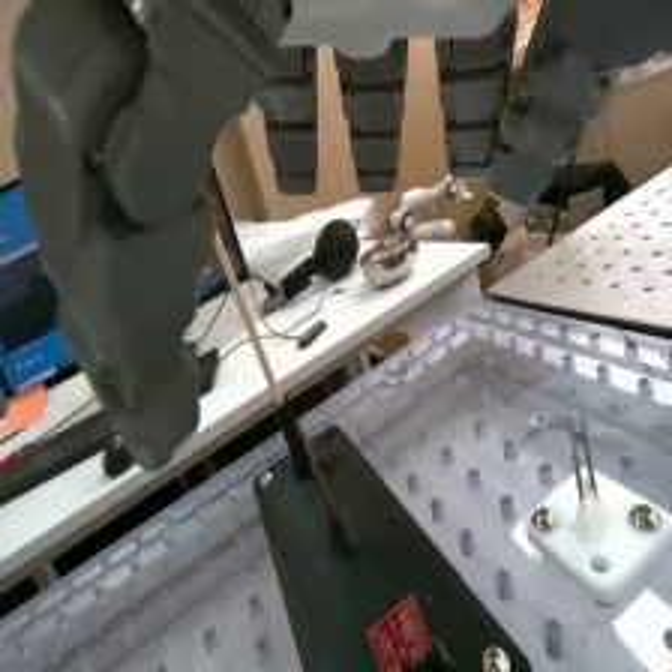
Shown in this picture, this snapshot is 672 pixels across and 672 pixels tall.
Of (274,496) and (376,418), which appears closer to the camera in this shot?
(274,496)

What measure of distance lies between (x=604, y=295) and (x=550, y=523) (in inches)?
7.92

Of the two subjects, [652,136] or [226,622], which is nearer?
[226,622]

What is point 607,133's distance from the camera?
230.7 centimetres

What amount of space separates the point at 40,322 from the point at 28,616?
73.1cm

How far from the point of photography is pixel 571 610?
0.148 metres

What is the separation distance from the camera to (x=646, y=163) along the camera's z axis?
215.1cm

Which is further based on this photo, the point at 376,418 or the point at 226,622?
the point at 376,418

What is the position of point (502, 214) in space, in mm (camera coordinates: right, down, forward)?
(994, -555, 2515)

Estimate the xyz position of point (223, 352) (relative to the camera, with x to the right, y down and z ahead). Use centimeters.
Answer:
(-24.8, 2.9, 87.1)

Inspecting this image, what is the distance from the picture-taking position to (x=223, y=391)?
27.21 inches

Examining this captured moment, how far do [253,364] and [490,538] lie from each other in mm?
599

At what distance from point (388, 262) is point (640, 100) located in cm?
216.2

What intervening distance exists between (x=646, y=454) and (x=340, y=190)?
253.4 cm

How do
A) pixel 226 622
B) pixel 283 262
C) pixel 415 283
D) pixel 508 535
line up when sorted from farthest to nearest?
pixel 283 262, pixel 415 283, pixel 226 622, pixel 508 535

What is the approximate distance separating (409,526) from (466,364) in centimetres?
14.3

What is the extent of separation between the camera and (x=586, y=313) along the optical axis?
30.4cm

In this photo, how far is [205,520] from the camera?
294 mm

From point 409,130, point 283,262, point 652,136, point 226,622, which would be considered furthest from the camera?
point 409,130

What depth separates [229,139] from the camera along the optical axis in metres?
2.541

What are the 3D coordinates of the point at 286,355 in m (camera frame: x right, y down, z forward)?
(-0.093, 0.027, 0.707)

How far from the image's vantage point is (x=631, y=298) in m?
0.293

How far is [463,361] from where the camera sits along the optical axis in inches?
12.72
